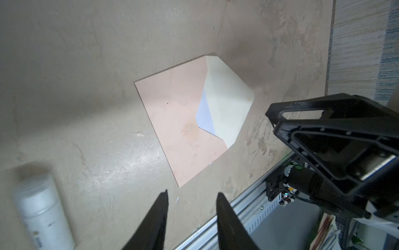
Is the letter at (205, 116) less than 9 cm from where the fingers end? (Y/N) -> N.
